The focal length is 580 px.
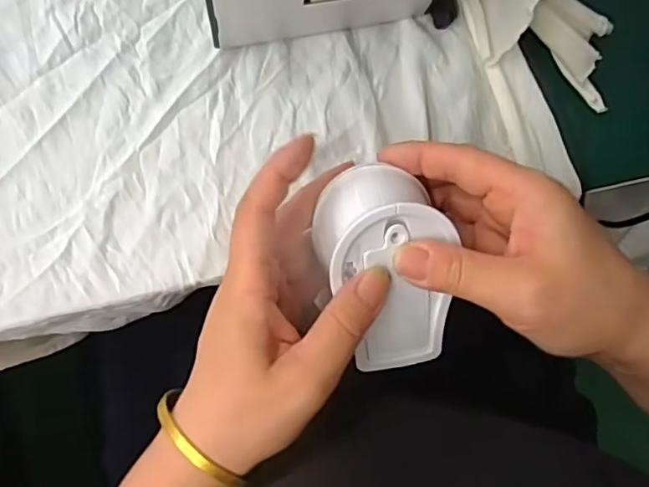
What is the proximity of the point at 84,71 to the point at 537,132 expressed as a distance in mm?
263

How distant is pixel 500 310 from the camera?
0.818 feet

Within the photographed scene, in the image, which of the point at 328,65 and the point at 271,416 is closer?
the point at 271,416

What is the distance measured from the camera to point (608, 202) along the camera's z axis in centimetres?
81.4

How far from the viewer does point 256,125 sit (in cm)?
33.1

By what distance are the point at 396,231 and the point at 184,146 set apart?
0.136 meters

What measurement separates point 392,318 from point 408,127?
0.120m

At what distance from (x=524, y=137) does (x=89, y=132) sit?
9.82 inches

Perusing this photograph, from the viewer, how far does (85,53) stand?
32.0 centimetres

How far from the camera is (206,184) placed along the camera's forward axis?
32.5 centimetres

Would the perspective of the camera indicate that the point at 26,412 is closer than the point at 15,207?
No

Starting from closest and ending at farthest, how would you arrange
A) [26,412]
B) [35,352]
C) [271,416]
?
[271,416]
[35,352]
[26,412]

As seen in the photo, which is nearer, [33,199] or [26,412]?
[33,199]

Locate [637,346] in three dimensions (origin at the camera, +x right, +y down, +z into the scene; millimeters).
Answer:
(136, 45, 251)

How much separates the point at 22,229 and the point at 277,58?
0.559 feet

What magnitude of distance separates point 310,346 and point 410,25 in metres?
0.203

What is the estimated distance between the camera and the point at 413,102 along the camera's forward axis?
0.338 metres

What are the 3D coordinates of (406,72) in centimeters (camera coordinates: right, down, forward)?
(4.8, -10.1, 33.9)

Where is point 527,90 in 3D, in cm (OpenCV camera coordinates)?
(12.1, -9.1, 34.3)

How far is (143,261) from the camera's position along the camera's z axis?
0.320 metres

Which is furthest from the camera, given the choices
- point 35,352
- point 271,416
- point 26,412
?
point 26,412

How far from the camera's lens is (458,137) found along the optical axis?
13.40 inches

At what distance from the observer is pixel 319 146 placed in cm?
33.3
